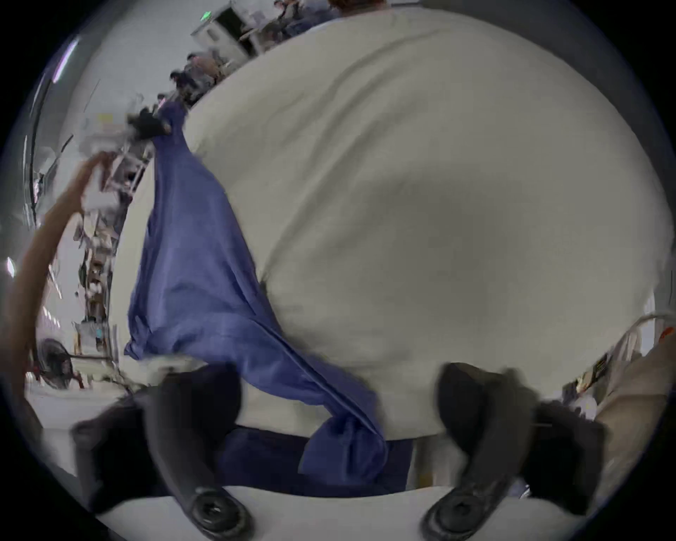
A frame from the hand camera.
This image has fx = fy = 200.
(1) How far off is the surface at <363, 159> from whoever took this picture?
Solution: 15.6 cm
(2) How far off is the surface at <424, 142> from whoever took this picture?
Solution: 14.1 cm
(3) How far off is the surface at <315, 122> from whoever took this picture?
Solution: 18.5 cm
